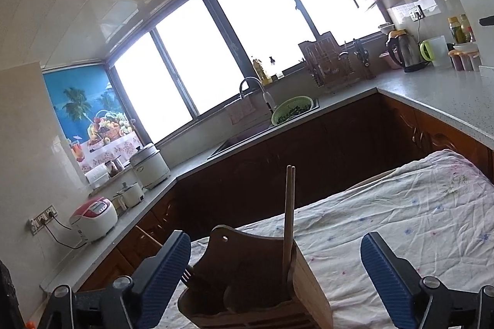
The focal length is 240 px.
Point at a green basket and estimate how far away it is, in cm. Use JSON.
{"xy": [283, 110], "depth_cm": 162.4}
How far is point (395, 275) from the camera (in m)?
0.076
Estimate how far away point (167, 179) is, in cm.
168.0
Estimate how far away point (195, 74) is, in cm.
200.3
